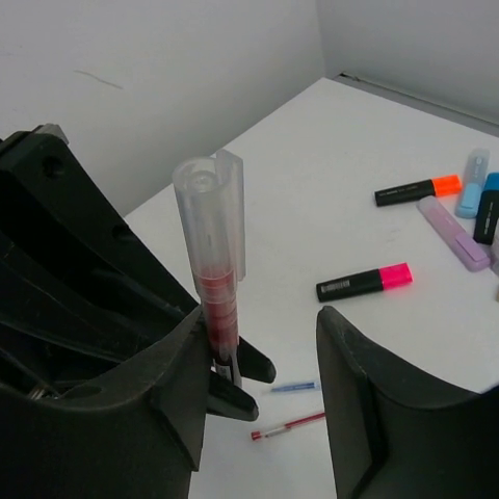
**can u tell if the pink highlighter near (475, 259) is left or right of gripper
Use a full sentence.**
For alignment with the pink highlighter near (475, 259), the direction of travel is right.

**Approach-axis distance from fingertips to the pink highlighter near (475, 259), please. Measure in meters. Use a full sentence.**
The forward distance from the fingertips along the gripper's axis to the pink highlighter near (475, 259) is 0.201 meters.

